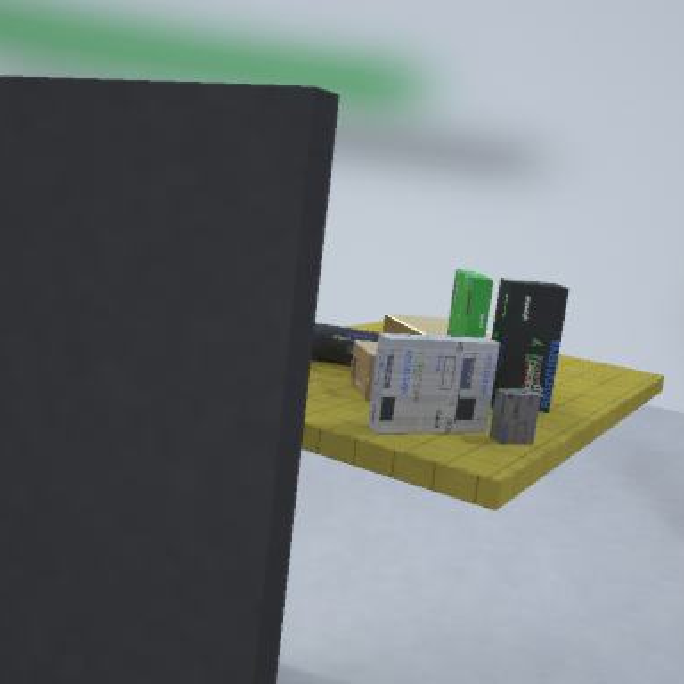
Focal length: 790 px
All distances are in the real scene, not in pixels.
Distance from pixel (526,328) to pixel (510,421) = 173mm
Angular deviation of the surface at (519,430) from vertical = 0°
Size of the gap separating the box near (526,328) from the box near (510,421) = 116mm
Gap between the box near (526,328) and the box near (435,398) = 96mm
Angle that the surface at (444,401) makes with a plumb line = 0°
